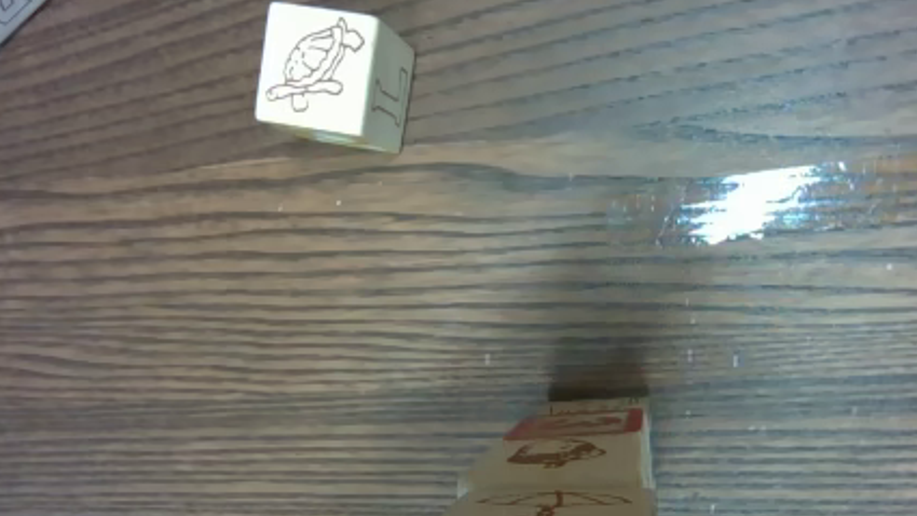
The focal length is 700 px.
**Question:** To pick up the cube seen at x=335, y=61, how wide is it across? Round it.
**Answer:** 4 centimeters

